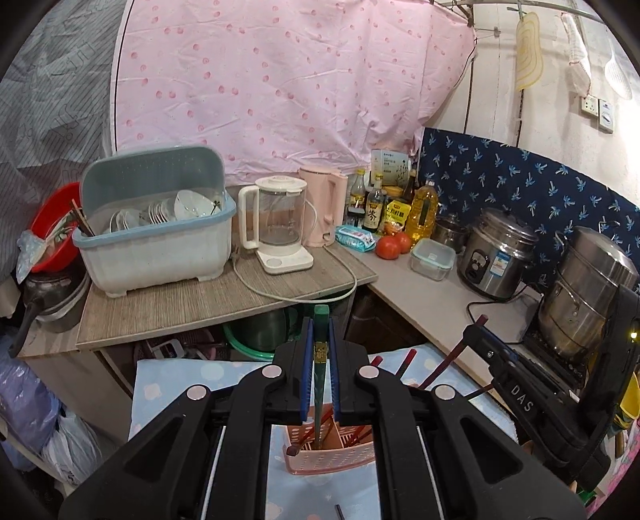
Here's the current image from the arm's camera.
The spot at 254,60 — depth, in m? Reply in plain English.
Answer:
The distance from the camera to the spot at 254,60 is 0.541 meters.
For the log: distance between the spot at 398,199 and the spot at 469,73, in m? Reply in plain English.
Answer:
From the spot at 398,199 to the spot at 469,73 it is 0.815 meters.
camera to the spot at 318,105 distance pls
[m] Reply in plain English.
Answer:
The spot at 318,105 lies at roughly 0.735 meters from the camera.
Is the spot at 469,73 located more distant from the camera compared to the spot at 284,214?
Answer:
yes
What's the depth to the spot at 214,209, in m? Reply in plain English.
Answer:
From the lens, the spot at 214,209 is about 0.607 meters away.
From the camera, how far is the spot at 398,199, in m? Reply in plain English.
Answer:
In camera coordinates, the spot at 398,199 has a depth of 0.995 meters.
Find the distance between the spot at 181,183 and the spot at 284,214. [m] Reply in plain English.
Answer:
The distance of the spot at 181,183 from the spot at 284,214 is about 0.315 meters.
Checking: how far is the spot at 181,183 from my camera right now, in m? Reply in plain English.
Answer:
From the viewpoint of this photo, the spot at 181,183 is 0.592 meters away.
